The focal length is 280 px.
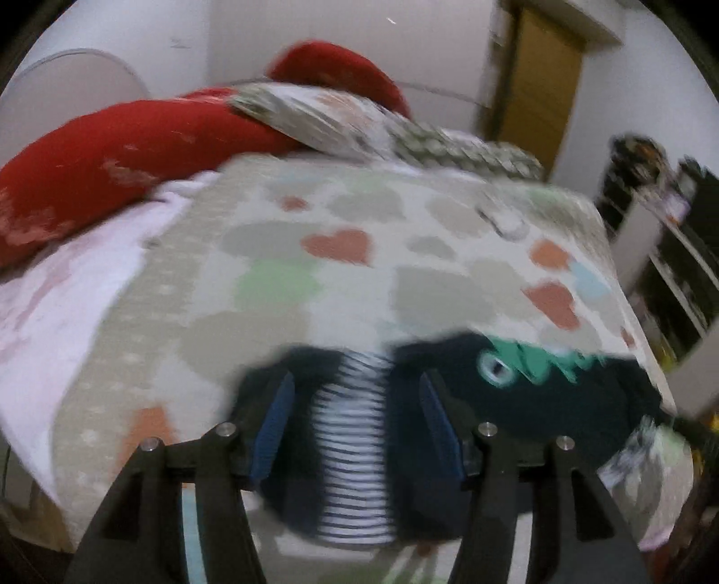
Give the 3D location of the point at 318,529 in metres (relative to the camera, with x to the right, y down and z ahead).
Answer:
(-0.024, 0.142, 0.127)

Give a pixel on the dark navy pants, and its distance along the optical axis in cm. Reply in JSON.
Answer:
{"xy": [539, 395], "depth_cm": 19.4}

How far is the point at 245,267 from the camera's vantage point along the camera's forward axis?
0.979ft

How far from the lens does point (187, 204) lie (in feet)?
1.26

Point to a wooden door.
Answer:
(539,77)

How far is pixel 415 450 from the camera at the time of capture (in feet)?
0.55

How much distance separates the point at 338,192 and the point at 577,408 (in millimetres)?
460

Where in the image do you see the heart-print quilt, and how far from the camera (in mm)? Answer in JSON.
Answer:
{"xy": [315, 279], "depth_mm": 294}

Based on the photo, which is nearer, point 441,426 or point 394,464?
point 441,426

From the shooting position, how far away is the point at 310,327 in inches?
9.70

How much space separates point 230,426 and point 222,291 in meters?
0.23

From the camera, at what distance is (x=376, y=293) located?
11.26 inches

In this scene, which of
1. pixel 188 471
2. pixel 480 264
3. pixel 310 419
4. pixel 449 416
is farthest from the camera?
pixel 480 264

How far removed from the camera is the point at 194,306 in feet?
0.82

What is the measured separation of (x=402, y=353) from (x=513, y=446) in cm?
16.3

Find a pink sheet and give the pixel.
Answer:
[54, 306]

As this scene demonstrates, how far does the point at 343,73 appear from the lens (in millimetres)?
570

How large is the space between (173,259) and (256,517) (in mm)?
303

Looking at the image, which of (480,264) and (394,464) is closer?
(394,464)

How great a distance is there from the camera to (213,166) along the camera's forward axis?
50.0cm

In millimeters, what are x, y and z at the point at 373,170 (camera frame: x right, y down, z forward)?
(35, -292, 563)
